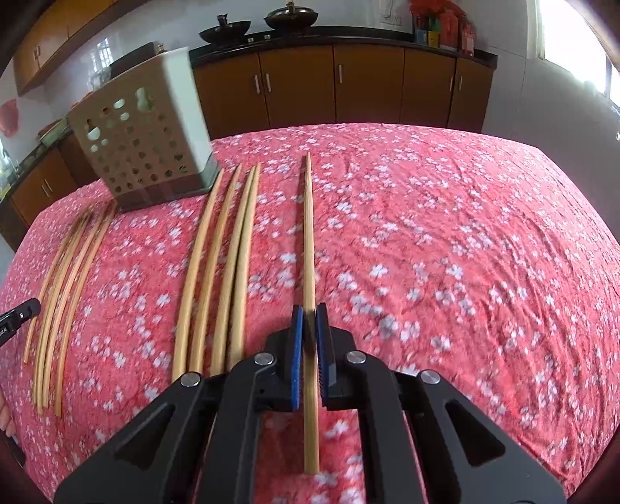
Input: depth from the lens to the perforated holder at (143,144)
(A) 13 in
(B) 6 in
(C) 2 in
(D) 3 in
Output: B
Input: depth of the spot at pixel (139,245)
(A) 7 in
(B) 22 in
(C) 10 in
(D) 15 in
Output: A
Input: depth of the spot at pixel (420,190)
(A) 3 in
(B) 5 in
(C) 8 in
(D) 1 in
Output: C
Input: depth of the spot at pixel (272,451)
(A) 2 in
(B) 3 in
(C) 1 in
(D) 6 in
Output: B
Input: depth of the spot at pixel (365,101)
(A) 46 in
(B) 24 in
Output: A
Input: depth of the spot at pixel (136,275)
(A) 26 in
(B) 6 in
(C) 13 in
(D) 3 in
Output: B
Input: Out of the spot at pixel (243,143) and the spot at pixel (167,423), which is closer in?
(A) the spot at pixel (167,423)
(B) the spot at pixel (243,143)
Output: A
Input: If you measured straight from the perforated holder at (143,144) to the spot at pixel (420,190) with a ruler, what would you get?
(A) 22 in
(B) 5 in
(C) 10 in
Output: C
